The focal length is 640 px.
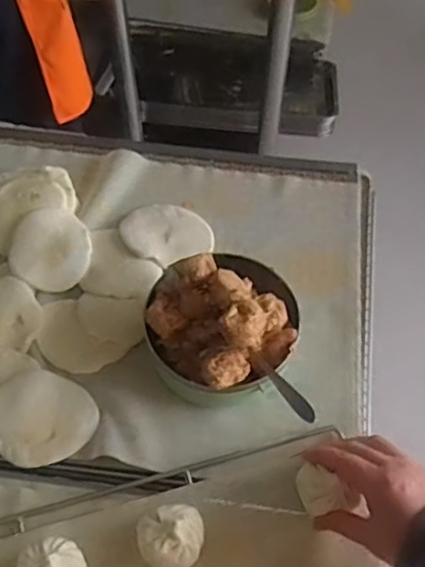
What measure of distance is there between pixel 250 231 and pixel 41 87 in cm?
57.3

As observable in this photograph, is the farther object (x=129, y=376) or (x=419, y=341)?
(x=419, y=341)

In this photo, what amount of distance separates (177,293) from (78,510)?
0.21 metres

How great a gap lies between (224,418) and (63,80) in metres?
0.72

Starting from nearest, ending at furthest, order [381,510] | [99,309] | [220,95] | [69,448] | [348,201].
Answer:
[381,510] < [69,448] < [99,309] < [348,201] < [220,95]

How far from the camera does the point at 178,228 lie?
72.3cm

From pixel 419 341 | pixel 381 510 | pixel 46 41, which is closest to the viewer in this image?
pixel 381 510

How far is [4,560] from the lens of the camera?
516 millimetres

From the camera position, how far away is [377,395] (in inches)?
63.68

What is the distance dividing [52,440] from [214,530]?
17.3 cm

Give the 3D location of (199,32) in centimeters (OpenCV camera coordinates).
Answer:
(-3.6, -68.7, 182.5)

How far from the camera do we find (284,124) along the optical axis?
64.30 inches

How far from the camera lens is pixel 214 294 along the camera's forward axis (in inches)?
22.71

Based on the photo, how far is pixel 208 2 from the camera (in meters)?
1.77

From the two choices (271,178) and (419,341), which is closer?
(271,178)

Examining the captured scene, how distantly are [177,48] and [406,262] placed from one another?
875 millimetres

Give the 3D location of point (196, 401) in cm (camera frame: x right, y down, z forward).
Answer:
(-1.5, 11.5, 61.8)

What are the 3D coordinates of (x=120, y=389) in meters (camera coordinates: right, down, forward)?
(-0.088, 0.103, 0.617)

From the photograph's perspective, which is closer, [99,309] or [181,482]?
[181,482]

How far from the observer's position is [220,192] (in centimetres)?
75.3

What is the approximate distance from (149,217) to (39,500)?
0.32 m

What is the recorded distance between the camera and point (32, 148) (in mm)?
777

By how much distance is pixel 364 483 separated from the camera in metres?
0.50
